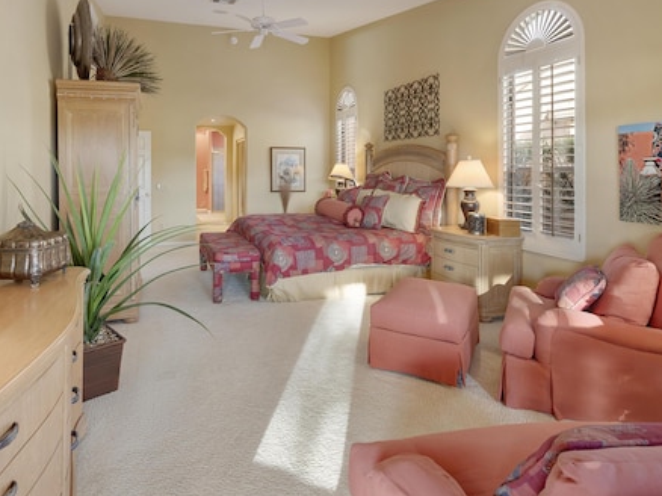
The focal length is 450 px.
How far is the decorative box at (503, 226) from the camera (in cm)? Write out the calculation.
Endpoints: (485, 226), (520, 228)
Actual size: about 30.6 cm
Size in pixels = sqrt((520 - 485)^2 + (228 - 226)^2) = 35 px
Depth = focal length * actual size / size in pixels = 450 * 30.6 / 35 = 393.4 cm
